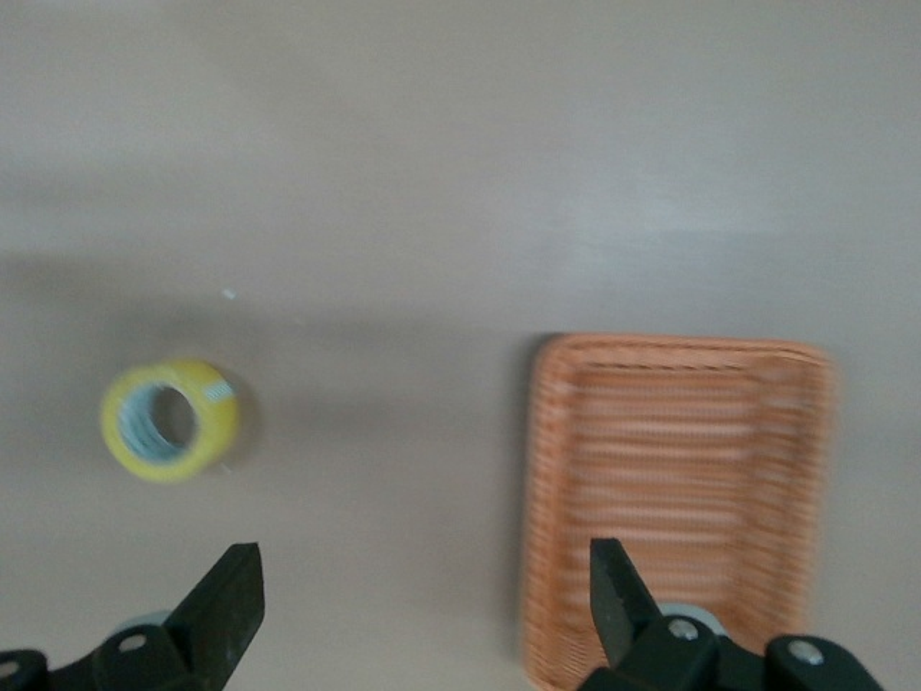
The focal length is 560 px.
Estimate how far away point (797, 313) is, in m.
0.51
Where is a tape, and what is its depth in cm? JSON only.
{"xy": [159, 457], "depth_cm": 51.1}
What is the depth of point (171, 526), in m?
0.56
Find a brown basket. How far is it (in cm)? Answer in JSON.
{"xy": [679, 446], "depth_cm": 52.4}
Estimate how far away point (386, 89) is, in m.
0.49
